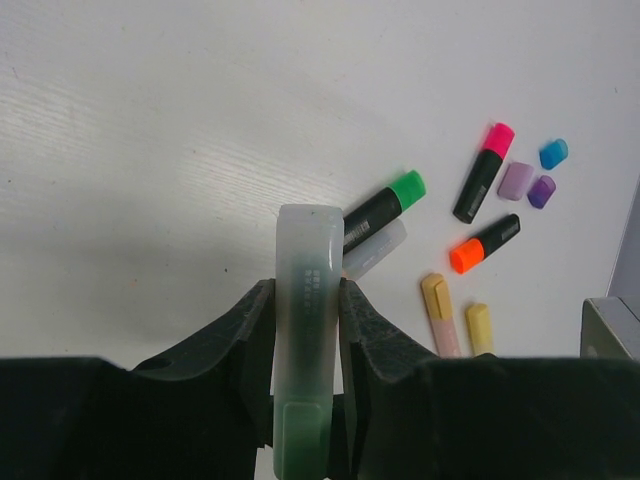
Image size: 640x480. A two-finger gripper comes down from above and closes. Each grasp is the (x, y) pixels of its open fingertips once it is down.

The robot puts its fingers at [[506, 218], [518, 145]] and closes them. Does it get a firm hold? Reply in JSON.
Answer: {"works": true}

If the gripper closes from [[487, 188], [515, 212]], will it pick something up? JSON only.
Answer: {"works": false, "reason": "slips"}

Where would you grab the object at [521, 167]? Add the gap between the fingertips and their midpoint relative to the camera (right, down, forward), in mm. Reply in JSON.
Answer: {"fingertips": [[501, 206], [521, 158]], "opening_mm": 59, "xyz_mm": [202, -68, 418]}

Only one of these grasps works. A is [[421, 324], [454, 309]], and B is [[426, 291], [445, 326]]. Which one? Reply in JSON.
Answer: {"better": "A", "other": "too_narrow"}

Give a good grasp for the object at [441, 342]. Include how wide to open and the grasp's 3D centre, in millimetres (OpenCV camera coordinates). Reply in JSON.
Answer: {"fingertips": [[414, 329], [460, 306]], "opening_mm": 65, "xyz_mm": [115, 72, 389]}

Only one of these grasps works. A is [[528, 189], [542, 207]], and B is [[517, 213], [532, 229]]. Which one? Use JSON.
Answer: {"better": "A", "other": "misses"}

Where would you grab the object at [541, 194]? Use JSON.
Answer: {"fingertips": [[529, 173], [550, 203]]}

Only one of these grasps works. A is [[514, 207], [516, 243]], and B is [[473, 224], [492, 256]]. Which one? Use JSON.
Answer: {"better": "B", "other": "slips"}

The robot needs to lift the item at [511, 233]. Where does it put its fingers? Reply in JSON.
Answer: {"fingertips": [[481, 220], [488, 259]]}

